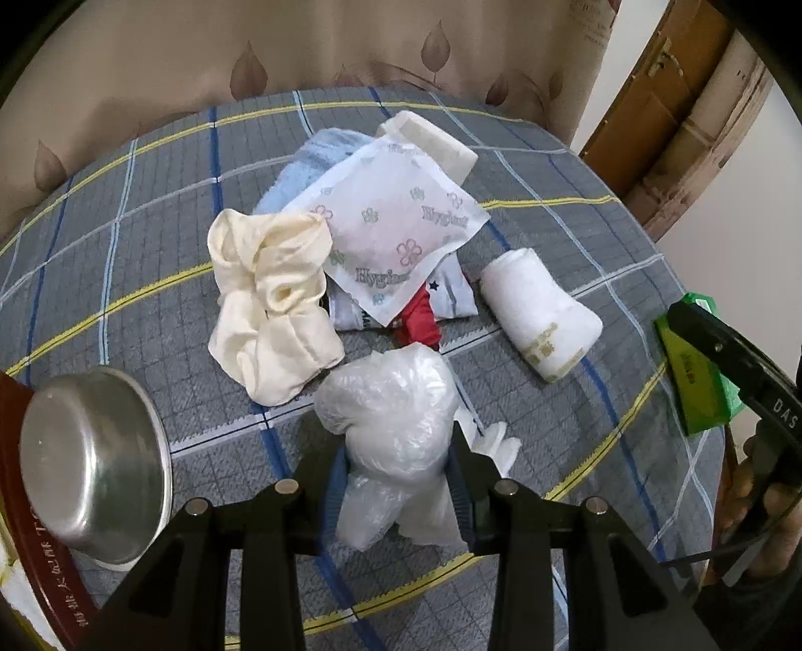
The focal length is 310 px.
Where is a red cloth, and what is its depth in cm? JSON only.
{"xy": [420, 321], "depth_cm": 16.2}
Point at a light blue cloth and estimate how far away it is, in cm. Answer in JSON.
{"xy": [306, 166], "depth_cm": 16.2}
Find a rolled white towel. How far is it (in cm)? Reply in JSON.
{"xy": [539, 313], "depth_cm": 16.8}
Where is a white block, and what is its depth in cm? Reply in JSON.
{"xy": [431, 138], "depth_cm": 16.3}
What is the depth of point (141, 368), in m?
0.136
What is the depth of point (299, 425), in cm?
14.4
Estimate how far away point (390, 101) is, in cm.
31.3
